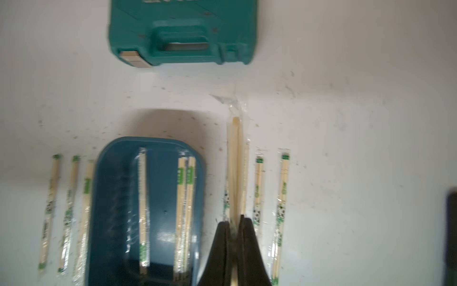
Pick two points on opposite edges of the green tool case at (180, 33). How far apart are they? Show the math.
Real size: about 24.4 cm
Endpoints: (109, 33), (256, 33)
Apparent size = 256 - 109 = 147 px
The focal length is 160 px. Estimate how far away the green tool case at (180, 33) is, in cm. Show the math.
Distance = focal length * real size / apparent size = 160 * 24.4 / 147 = 26.6 cm
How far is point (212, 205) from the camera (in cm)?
28.6
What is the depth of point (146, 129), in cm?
30.7
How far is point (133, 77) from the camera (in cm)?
31.5
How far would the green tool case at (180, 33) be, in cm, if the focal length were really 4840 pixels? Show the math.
Distance = focal length * real size / apparent size = 4840 * 24.4 / 147 = 803.4 cm
